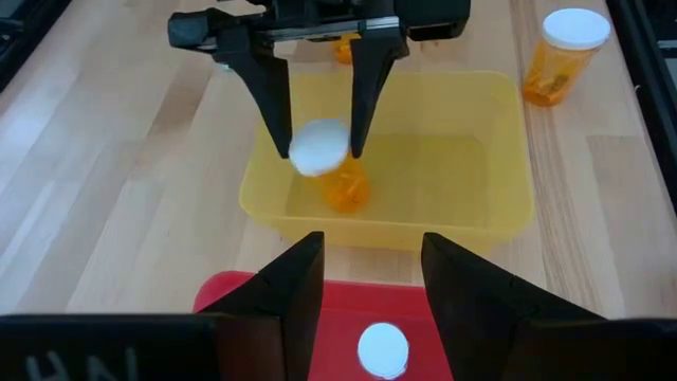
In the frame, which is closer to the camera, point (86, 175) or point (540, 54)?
point (540, 54)

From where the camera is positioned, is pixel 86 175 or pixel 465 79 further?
pixel 86 175

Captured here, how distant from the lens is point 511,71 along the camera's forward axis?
33.7 cm

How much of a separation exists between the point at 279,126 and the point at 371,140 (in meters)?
0.112

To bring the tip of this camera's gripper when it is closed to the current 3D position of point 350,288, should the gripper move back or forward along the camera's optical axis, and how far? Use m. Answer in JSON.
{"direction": "forward", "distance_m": 0.091}

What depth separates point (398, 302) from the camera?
0.708 feet

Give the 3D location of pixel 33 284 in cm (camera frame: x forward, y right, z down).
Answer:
(30.2, -27.5, 8.0)

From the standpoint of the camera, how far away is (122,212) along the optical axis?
1.065 ft

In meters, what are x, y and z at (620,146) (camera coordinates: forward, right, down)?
(0.283, 0.233, -0.040)

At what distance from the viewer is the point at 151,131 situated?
0.369 meters

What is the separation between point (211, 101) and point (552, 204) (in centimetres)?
34.8

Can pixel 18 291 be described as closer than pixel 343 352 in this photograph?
No

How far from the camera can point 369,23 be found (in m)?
0.194

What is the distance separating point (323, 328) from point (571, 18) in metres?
0.301

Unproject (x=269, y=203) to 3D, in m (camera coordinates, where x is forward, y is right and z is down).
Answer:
(0.263, -0.055, 0.007)

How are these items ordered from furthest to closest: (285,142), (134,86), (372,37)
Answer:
(134,86) > (285,142) > (372,37)

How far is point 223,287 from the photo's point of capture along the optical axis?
20.9 cm

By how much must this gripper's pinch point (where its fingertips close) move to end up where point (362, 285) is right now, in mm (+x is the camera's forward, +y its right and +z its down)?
(85, 2, 32)

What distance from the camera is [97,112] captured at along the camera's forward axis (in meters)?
0.396

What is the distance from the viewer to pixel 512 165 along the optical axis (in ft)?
0.778

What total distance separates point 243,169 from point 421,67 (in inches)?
8.26

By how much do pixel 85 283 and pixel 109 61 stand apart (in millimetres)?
297

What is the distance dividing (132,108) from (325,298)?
1.073 feet

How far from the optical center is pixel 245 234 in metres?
0.295

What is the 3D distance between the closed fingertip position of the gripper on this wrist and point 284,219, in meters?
0.120

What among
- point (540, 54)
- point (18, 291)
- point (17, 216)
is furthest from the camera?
point (17, 216)

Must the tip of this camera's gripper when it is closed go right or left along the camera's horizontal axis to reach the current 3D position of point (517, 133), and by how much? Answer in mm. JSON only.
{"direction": "right", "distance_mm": 109}
